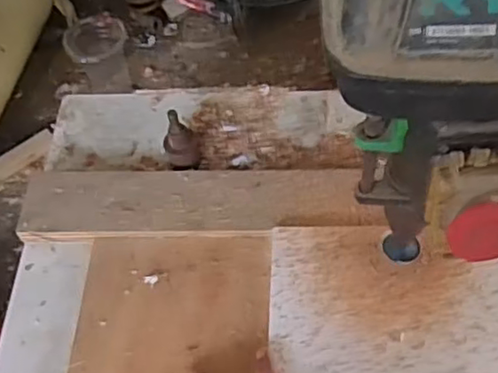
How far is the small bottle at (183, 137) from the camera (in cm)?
65.1
